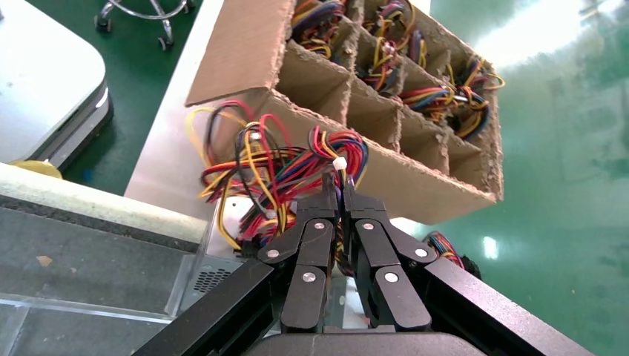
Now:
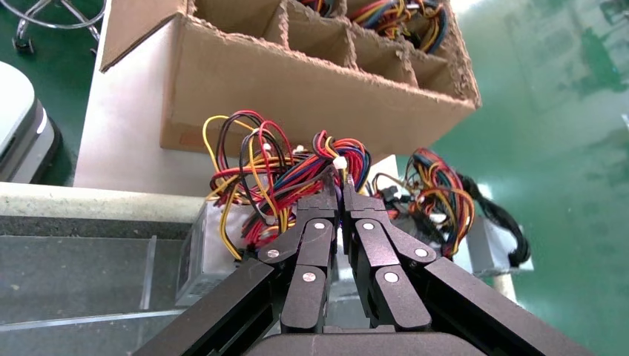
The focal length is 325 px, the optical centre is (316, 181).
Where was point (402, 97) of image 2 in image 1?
[432, 182]
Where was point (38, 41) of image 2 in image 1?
[116, 22]
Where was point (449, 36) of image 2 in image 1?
[488, 128]
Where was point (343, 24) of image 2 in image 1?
[396, 105]
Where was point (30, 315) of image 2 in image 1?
[79, 296]
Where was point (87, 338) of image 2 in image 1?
[117, 327]
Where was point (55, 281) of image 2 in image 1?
[104, 272]
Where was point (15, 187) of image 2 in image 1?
[101, 195]
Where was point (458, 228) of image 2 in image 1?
hidden
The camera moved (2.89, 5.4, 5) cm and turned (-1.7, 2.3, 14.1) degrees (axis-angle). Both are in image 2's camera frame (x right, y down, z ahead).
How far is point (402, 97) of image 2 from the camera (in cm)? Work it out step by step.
In image 1: (432, 182)
Lens distortion: small
Corrected for the turn = (432, 182) rotated by (1.7, -2.3, -14.1) degrees = (413, 146)
Disparity in y = 146 - 97 = 49 px
Pixels from centre = 146 - 181 = -35 px
Depth = (focal length * move down - pixels from centre * move ahead) / disparity = (325 * 5.4 - (-35) * 5) / 49 = (1755 - (-175)) / 49 = 1930 / 49 = 39.4 cm
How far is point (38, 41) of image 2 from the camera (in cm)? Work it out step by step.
In image 1: (116, 22)
Lens distortion: small
Corrected for the turn = (116, 22) rotated by (1.7, -2.3, -14.1) degrees = (59, 63)
Disparity in y = 63 - 41 = 22 px
Pixels from centre = 63 - 181 = -118 px
Depth = (focal length * move down - pixels from centre * move ahead) / disparity = (325 * 5.4 - (-118) * 5) / 22 = (1755 - (-590)) / 22 = 2345 / 22 = 106.6 cm
